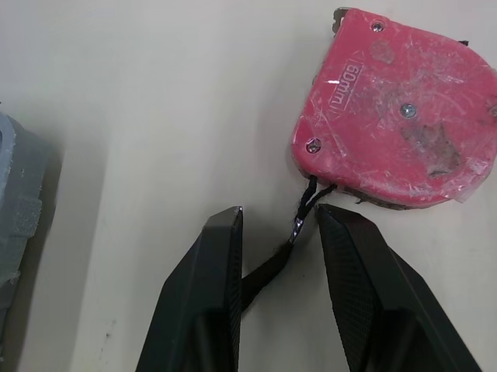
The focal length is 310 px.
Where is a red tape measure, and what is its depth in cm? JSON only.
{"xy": [395, 132], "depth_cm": 9.4}
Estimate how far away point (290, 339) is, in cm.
9.3
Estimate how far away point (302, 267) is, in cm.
10.0
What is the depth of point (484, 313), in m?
0.095
